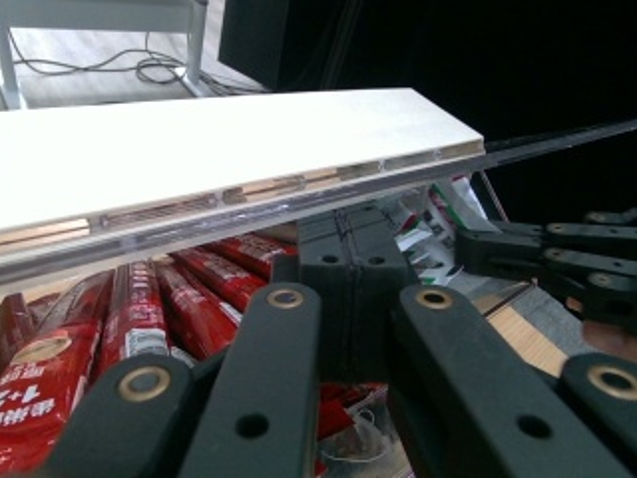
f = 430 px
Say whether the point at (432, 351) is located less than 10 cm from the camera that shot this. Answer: yes
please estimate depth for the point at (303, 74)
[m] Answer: 1.763 m
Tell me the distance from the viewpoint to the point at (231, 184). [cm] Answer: 16.5 cm
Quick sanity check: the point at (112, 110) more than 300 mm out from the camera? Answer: no
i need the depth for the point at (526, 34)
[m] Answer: 1.083 m
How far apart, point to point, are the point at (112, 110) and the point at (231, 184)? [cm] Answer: 6.6 cm
